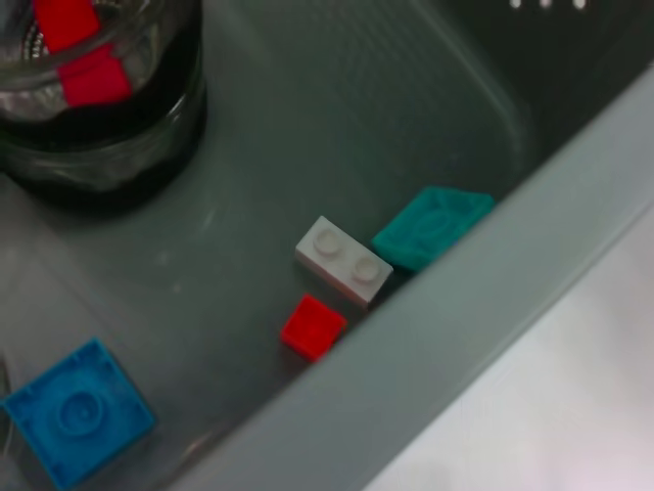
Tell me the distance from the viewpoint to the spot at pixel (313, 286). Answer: From the lens, the spot at pixel (313, 286) is about 22.2 cm away.
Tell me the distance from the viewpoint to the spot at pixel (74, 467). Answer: From the lens, the spot at pixel (74, 467) is about 19.0 cm away.
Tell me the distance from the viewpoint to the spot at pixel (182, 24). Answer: From the lens, the spot at pixel (182, 24) is about 16.9 cm away.
